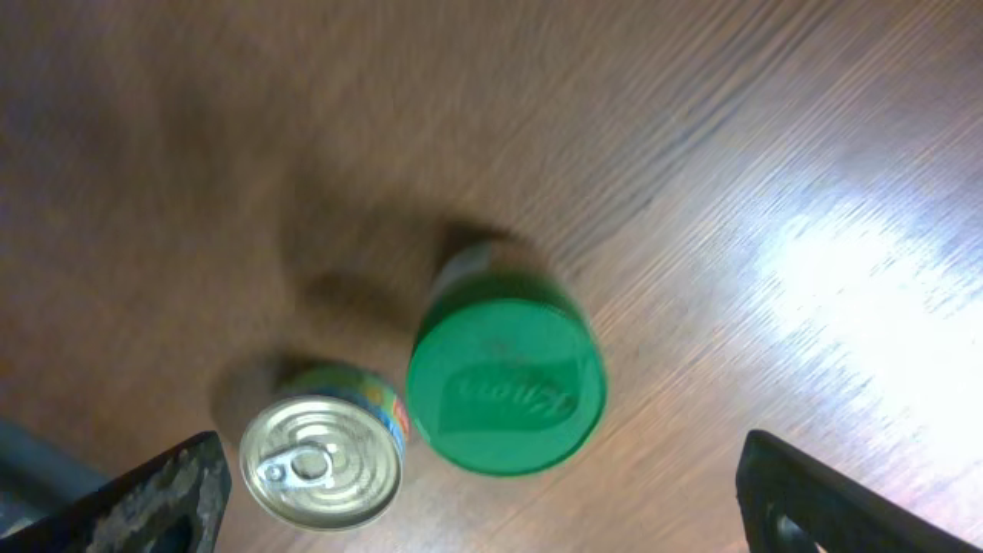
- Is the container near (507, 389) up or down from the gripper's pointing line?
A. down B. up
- A
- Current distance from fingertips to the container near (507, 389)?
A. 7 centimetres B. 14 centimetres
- A
